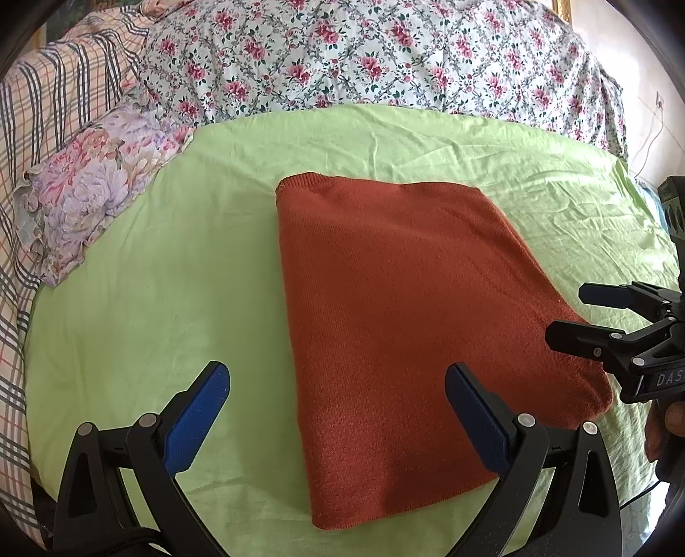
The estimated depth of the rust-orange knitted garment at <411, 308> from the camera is 6.8 inches.
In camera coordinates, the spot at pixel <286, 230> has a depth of 8.8 inches.
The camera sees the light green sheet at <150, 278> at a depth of 10.0 inches.
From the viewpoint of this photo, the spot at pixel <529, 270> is 7.5 inches away.
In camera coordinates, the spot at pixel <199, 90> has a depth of 15.6 inches.
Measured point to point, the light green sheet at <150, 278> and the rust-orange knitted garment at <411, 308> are 11.1 inches apart.
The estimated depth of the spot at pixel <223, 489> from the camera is 5.1 inches.
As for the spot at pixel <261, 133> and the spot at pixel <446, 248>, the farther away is the spot at pixel <261, 133>.
